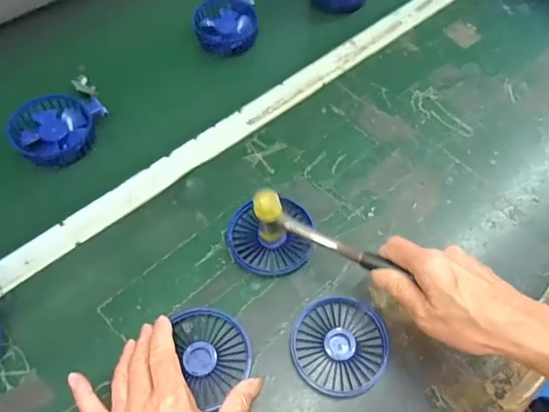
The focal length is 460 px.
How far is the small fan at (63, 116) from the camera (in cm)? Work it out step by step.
Edge pixels: (15, 149), (104, 105)
Real size ≈ 11.8 cm
Size in pixels = sqrt((104 - 15)^2 + (149 - 105)^2) = 99 px
Distance = focal length * real size / size in pixels = 460 * 11.8 / 99 = 54.8 cm
